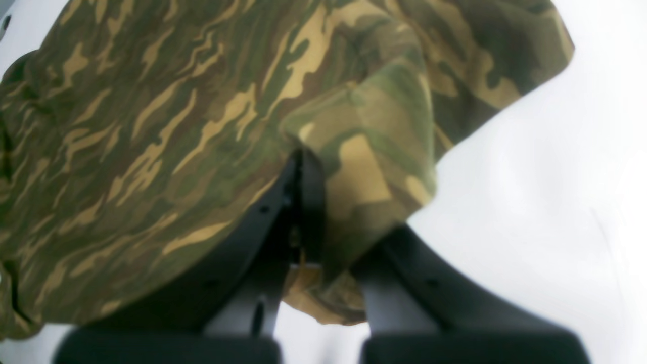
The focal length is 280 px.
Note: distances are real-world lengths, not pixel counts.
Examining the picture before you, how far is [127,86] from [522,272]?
1.096ft

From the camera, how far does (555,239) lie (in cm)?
13.7

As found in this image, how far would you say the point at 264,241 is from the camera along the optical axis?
7.2cm

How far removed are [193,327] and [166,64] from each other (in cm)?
25.7

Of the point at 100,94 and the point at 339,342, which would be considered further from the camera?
the point at 100,94

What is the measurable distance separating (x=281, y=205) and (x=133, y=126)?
0.22 m

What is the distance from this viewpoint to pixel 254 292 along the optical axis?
6.7cm

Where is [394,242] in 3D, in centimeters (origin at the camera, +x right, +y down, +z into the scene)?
(1.9, 1.6, 7.4)

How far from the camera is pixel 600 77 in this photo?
13.8cm

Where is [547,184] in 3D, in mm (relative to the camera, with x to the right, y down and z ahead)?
(114, 1, 141)

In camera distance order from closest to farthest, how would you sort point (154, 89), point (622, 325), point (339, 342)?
point (622, 325)
point (339, 342)
point (154, 89)

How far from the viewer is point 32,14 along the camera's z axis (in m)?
0.42

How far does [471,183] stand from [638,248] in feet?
0.24

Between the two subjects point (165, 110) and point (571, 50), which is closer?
point (571, 50)

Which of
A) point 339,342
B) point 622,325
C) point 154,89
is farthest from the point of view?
point 154,89

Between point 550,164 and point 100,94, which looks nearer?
point 550,164

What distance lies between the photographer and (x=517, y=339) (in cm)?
3.7

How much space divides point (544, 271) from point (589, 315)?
2.5 centimetres

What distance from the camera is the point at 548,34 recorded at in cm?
14.2

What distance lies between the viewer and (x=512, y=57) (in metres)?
0.14

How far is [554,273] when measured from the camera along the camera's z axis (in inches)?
5.34

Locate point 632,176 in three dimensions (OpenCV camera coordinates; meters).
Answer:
(0.146, -0.003, 0.128)

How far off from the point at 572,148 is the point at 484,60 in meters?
0.06
